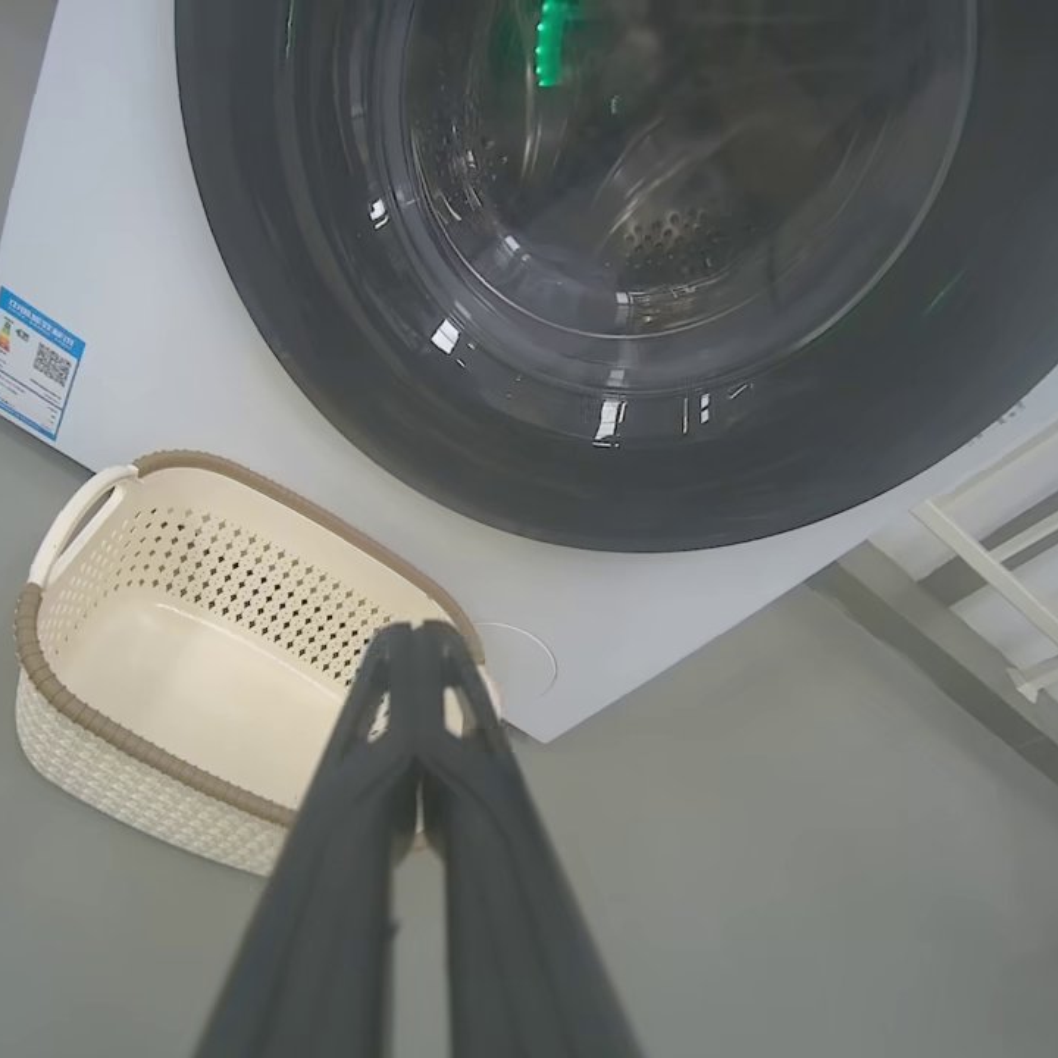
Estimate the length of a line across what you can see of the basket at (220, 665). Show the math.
True size ~ 23.3 cm
Edge pixels: (123, 821), (319, 508)
Size in the image = sqrt((319 - 123)**2 + (821 - 508)**2) = 369 px
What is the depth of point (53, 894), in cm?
39.3
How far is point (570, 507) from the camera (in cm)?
44.5
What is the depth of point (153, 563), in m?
0.53
